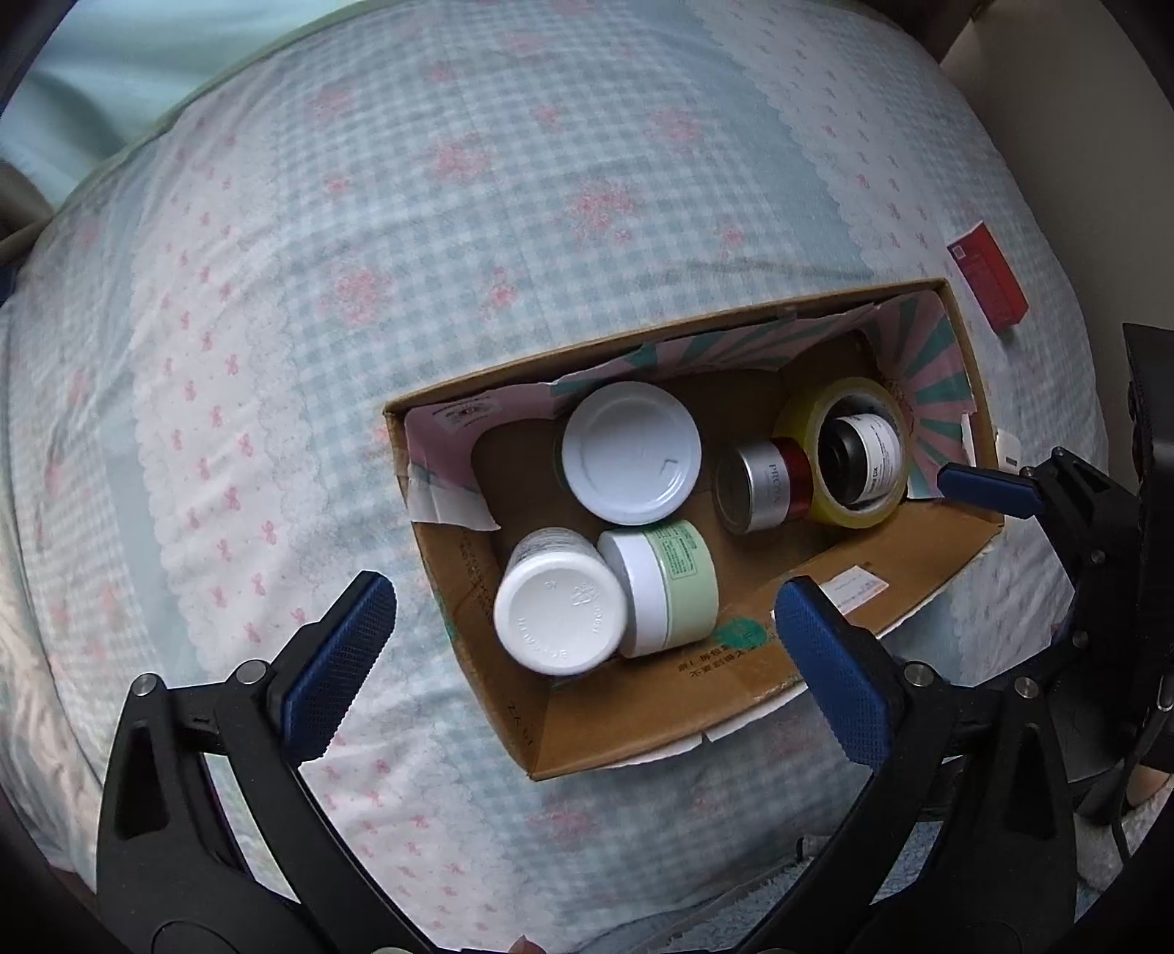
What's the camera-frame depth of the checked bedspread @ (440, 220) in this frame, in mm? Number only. 256
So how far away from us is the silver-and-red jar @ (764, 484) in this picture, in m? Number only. 0.220
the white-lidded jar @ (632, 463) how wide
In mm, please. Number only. 67
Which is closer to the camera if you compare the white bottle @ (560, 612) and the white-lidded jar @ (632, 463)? white bottle
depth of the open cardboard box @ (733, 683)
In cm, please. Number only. 18.3
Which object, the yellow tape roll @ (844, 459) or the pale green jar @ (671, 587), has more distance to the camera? yellow tape roll
